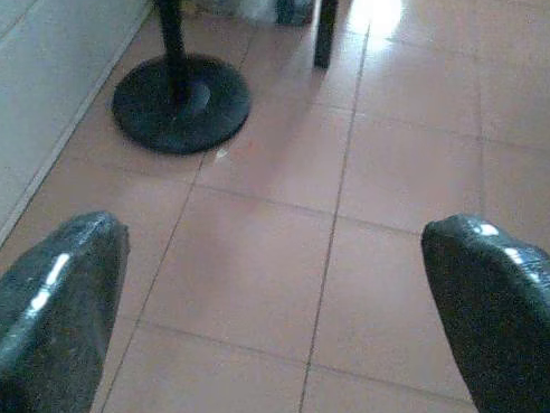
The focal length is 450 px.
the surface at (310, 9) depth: 108.5 cm
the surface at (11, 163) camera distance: 74.4 cm
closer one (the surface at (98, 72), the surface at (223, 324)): the surface at (223, 324)
